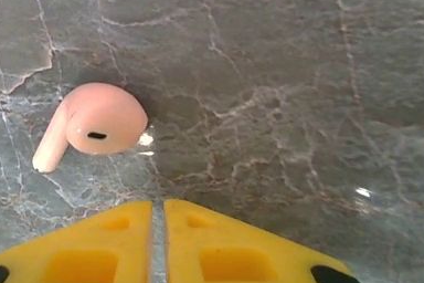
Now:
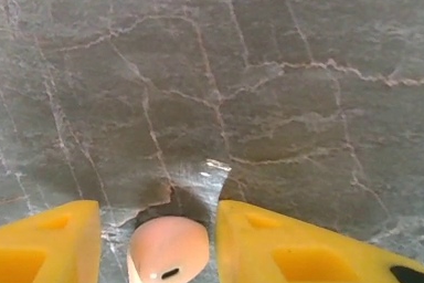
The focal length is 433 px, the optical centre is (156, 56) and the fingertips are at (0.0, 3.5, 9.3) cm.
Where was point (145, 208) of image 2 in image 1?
[30, 74]
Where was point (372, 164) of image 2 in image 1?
[228, 26]
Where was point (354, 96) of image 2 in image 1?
out of view
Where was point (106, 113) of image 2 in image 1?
out of view
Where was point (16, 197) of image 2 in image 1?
out of view
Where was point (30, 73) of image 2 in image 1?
out of view
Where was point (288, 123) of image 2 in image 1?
out of view
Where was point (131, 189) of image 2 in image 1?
[19, 53]
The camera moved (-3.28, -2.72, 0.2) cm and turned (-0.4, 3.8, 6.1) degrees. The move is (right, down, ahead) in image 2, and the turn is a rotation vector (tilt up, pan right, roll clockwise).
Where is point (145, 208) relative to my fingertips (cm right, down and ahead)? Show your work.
Match in image 1: (30, 74)
Lens distortion: small
With the camera's turn undone = (30, 74) rotated by (0.4, -3.8, -6.1) degrees = (1, 86)
Shift in x = 1 - 145 = -144 px
Pixels from centre = 1 - 156 = -155 px
Depth = (focal length * move right - pixels from centre * move ahead) / shift = (433 * (-3.28) - (-155) * 0.2) / (-144) = (-1420.24 - (-31)) / (-144) = -1389.24 / (-144) = 9.6 cm
Right of the camera = (x - centre x) * depth / focal length = (145 - 156) * 9.6 / 433 = -0.2 cm
Down from the camera = (y - centre y) * depth / focal length = (208 - 56) * 9.6 / 433 = 3.4 cm
From the fingertips = (right, down, depth) - fingertips = (-0.2, 3.4, 9.6) - (0.0, 3.5, 9.3) = (-0.2, -0.1, 0.3) cm
Would closing now pinch that exact spot? yes
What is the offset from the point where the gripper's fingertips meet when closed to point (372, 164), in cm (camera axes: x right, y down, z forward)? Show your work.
Match in image 1: (228, 26)
Lens distortion: small
With the camera's turn undone = (228, 26) rotated by (0.4, -3.8, -6.1) degrees = (195, 17)
Shift in x = 195 - 372 = -177 px
Pixels from centre = 195 - 156 = 39 px
Depth = (focal length * move right - pixels from centre * move ahead) / shift = (433 * (-3.28) - 39 * 0.2) / (-177) = (-1420.24 - 7.8) / (-177) = -1428.04 / (-177) = 8.1 cm
Right of the camera = (x - centre x) * depth / focal length = (372 - 156) * 8.1 / 433 = 4.0 cm
Down from the camera = (y - centre y) * depth / focal length = (164 - 56) * 8.1 / 433 = 2.0 cm
From the fingertips = (right, down, depth) - fingertips = (4.0, 2.0, 8.1) - (0.0, 3.5, 9.3) = (4.0, -1.5, -1.2) cm
Would closing now pinch that exact spot? no
